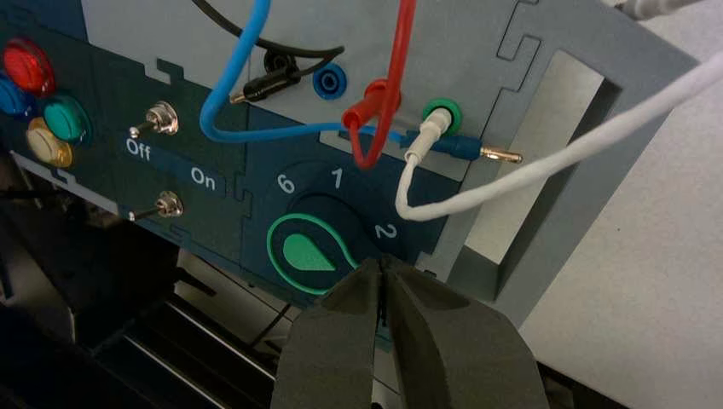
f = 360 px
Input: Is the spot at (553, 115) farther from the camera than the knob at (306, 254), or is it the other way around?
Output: That's the spot at (553, 115).
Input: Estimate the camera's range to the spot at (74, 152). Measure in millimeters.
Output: Estimated at 228 millimeters.
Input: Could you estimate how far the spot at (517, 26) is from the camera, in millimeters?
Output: Somewhere near 110 millimeters.
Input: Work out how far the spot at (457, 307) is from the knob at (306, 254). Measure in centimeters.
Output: Approximately 8.2 centimeters.
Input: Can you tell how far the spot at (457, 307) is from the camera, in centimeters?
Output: 9.0 centimeters from the camera.
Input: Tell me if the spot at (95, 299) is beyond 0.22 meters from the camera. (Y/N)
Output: Y
